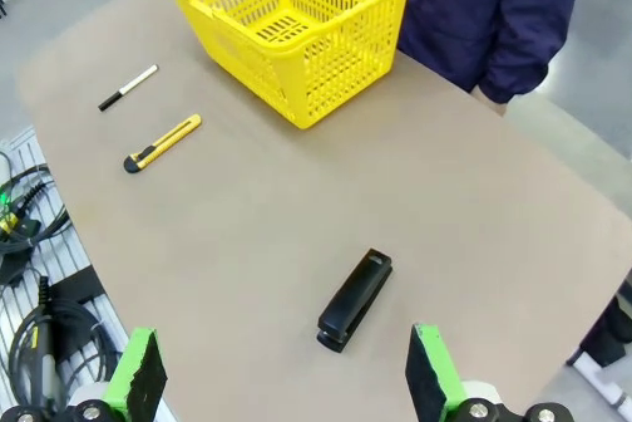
Prompt: I need to know which is nearer the camera, the basket near (x=296, y=8) or the black desk stapler near (x=337, y=322).
Response: the black desk stapler

Prompt: Determine the length of the black desk stapler near (x=337, y=322).
Response: 0.120 meters

